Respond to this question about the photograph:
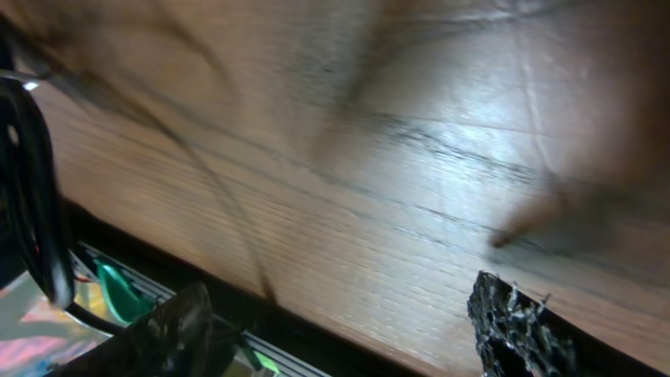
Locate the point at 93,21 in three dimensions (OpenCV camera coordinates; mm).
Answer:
(-79, -55, 111)

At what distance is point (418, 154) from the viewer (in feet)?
0.277

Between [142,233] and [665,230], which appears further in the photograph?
[142,233]

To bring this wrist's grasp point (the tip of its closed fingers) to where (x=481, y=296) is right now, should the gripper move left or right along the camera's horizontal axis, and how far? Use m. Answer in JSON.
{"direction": "right", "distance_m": 0.038}

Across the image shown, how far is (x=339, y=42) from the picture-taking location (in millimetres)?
75

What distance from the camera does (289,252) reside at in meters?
0.151

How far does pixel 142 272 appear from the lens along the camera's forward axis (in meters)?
0.243

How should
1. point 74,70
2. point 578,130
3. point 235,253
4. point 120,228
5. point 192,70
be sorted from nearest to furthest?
point 578,130 < point 192,70 < point 74,70 < point 235,253 < point 120,228

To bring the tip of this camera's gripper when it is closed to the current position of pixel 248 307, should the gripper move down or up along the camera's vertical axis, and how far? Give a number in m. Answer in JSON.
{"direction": "down", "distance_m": 0.043}

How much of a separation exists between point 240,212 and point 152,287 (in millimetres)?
155

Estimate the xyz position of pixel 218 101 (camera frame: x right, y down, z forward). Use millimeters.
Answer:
(-36, -27, 107)

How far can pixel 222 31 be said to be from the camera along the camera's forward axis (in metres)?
0.088

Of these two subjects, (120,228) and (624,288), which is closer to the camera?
(624,288)

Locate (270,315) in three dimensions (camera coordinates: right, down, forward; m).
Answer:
(-0.039, 0.082, 0.217)

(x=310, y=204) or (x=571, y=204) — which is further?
(x=310, y=204)

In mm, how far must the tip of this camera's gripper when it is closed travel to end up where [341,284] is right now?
52

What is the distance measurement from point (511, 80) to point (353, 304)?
11.9cm

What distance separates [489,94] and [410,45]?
0.018 metres

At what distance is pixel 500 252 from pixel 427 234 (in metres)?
0.020

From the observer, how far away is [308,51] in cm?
8.0

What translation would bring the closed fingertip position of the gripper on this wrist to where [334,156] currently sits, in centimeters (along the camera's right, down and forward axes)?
(0.1, -4.4, 0.4)

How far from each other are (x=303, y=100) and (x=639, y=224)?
0.080m

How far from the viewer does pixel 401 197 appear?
0.096m

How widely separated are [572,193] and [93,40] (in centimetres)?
15.2

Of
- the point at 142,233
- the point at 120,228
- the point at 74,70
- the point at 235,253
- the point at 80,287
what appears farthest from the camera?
the point at 80,287

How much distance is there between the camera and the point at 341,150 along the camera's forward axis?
0.313 feet

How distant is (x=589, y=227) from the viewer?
0.245ft
